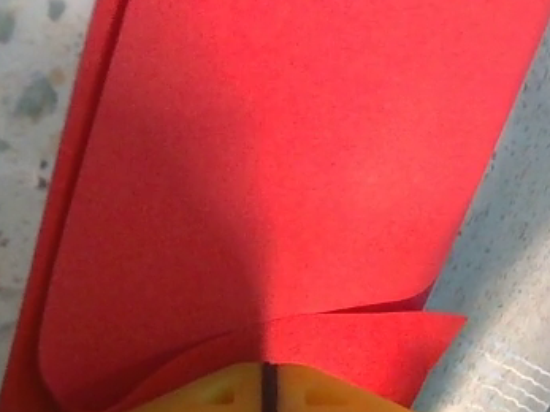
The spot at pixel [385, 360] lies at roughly 5 in from the camera.
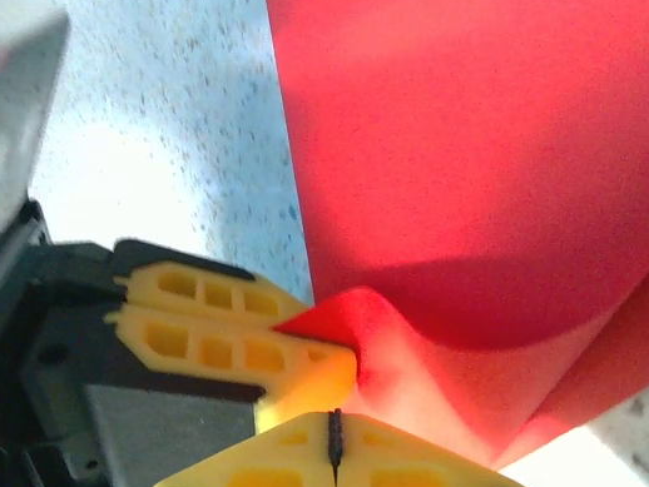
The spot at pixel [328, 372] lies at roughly 5 in from the camera.
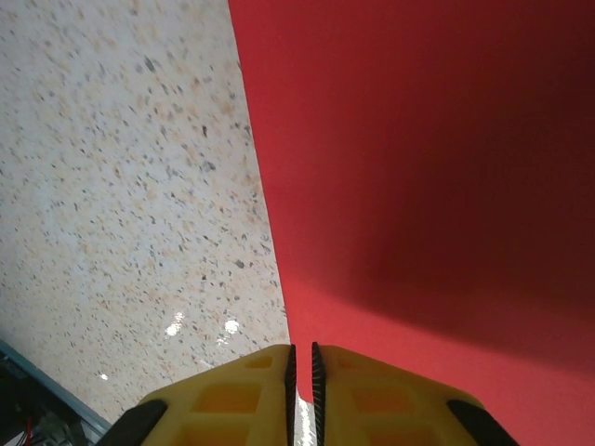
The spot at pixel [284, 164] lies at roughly 4 in from the camera.
